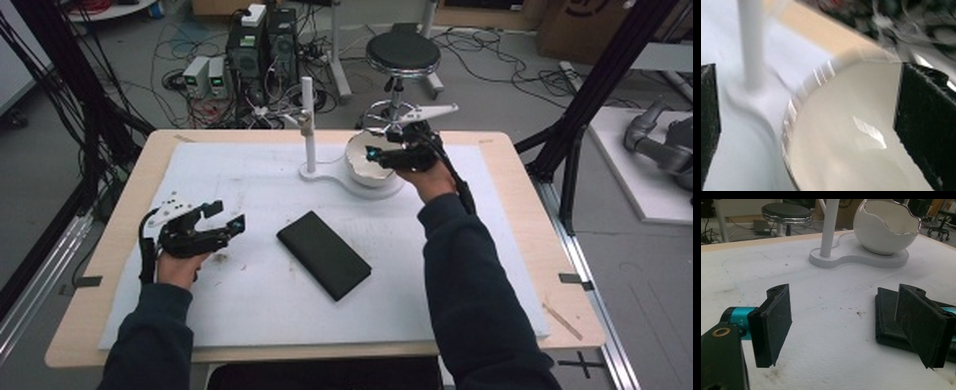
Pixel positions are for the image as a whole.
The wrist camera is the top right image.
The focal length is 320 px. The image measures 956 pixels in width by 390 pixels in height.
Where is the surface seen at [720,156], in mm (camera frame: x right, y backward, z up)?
(-96, -276, -54)

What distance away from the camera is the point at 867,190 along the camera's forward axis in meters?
0.252

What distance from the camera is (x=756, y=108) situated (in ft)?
0.983

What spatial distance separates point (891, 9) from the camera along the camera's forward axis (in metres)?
1.595

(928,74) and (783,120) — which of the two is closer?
(928,74)

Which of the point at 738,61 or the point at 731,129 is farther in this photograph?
the point at 738,61

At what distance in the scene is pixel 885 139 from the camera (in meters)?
0.261

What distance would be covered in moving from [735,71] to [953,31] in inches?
56.56

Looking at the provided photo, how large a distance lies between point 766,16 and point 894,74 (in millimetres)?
244

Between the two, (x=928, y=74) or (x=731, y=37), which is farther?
(x=731, y=37)

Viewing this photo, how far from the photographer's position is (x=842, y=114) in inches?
9.67

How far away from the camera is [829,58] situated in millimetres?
377

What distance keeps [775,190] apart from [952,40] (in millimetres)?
1448

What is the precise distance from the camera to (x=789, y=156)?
205 mm

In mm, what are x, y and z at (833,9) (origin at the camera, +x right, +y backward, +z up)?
(20, -1635, 427)

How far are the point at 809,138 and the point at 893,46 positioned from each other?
131.7 cm

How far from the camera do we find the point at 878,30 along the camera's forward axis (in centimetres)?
153.8
